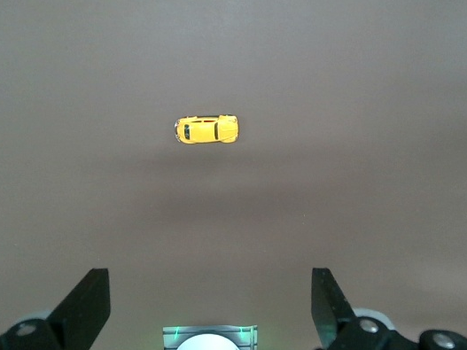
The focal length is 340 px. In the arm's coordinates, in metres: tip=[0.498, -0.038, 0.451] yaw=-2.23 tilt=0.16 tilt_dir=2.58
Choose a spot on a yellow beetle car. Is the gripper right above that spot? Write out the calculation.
Yellow beetle car: pixel (214, 128)
Going straight down, the gripper lands at: (222, 115)
Offset right in the picture ≈ -0.015 m
Offset up in the picture ≈ -0.018 m
Picture right, in the arm's axes = (cos(yaw), sin(yaw)) = (cos(-2.23), sin(-2.23)) = (-0.612, -0.790)
Picture up, in the arm's axes = (-sin(yaw), cos(yaw)) = (0.790, -0.612)
Move = offset right × picture right + offset up × picture up = -0.015 × (-0.612, -0.790) + (-0.018) × (0.790, -0.612) = (-0.005, 0.023) m
New position = tip + move = (0.498, -0.038) + (-0.005, 0.023) = (0.493, -0.015) m
Distance to move = √((-0.005)² + 0.023²) = 0.024 m
Lined up (within 0.02 m)? 0.024 ≥ 0.02, so no
